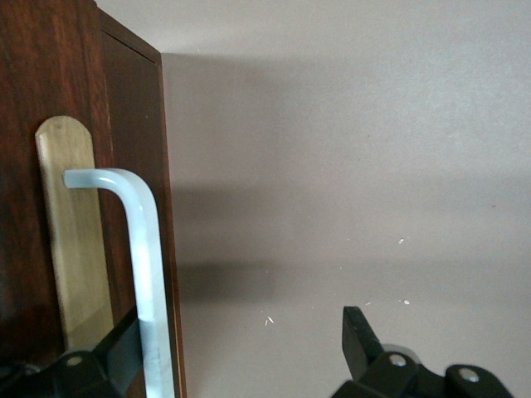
Input: fingers to the white U-shaped handle seen at (124, 182) how far
Give it in inches.
Output: 3.7 inches
